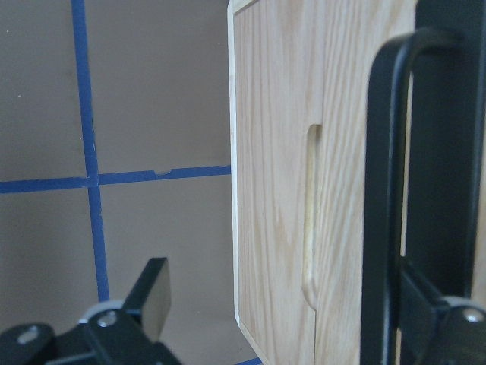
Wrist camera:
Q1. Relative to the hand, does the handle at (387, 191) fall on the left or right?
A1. Right.

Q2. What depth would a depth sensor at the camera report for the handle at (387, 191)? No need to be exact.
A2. Approx. 13 cm.

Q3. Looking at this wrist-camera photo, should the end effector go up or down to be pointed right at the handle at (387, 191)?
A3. Up.

